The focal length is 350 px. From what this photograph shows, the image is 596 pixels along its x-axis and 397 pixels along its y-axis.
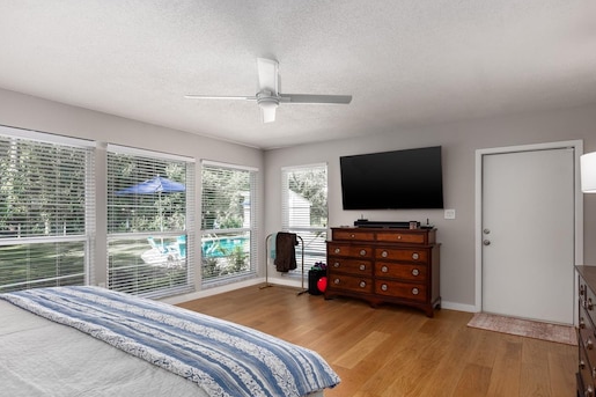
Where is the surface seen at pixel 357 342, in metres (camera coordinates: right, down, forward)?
(0.56, 1.38, 3.37)

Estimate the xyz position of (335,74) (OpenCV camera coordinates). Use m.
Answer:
(0.29, -1.02, 2.94)

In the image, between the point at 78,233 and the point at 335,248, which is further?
the point at 335,248

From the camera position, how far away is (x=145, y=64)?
2655 millimetres

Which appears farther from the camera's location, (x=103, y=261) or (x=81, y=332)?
(x=103, y=261)

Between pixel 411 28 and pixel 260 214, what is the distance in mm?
4389

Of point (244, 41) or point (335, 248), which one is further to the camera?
point (335, 248)

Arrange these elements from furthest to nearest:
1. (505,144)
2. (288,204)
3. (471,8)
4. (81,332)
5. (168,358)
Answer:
(288,204) → (505,144) → (471,8) → (81,332) → (168,358)

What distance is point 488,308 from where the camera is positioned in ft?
14.5

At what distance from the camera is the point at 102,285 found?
150 inches

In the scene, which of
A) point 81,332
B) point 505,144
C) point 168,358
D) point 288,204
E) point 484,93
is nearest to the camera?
point 168,358

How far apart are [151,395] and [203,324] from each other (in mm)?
606

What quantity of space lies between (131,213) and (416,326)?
3.57m

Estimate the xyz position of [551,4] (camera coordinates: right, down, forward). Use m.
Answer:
(1.37, -1.06, 2.05)

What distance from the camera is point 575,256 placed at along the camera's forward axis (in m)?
3.95

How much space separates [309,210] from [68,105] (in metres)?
3.67

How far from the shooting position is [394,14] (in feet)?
6.87

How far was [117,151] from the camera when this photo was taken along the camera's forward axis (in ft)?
13.2

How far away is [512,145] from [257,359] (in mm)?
4184

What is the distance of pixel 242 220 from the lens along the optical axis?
589 centimetres

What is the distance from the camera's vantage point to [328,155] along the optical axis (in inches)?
221

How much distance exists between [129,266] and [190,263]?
918mm

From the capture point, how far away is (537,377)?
2.73 meters
